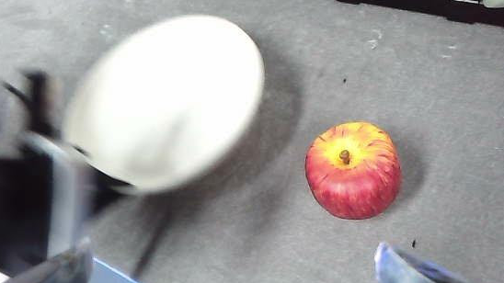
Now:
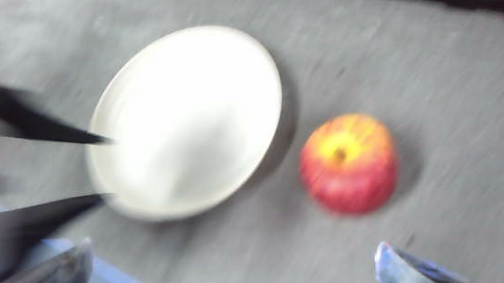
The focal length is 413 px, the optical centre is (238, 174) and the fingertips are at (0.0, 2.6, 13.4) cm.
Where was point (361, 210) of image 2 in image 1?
[365, 213]
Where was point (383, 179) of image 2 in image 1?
[386, 183]
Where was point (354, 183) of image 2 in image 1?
[358, 186]
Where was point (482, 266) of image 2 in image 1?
[484, 269]
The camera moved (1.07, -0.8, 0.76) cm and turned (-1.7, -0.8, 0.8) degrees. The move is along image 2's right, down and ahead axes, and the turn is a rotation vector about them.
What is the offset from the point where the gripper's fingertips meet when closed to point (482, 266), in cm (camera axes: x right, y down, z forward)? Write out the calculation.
Same point in image 1: (484, 269)
Lens distortion: small
Without the rotation = (484, 269) rotated by (1.7, 0.8, -0.8) degrees = (492, 253)
Shift in y = 253 - 266 = -13 px
Pixels from centre = 253 - 174 = 79 px
Depth = (focal length × move down - pixels from centre × move ahead) / shift = (413 × (-0.8) - 79 × 0.76) / (-13) = (-330.4 - 60.04) / (-13) = -390.44 / (-13) = 30.0 cm
Right of the camera = (x - centre x) × depth / focal length = (482 - 238) × 30.0 / 413 = 17.7 cm
Down from the camera = (y - centre y) × depth / focal length = (266 - 174) × 30.0 / 413 = 6.7 cm
From the fingertips = (right, down, depth) - fingertips = (17.7, 6.7, 30.0) - (0.0, 2.6, 13.4) = (17.7, 4.1, 16.6) cm
Between the fingers? no
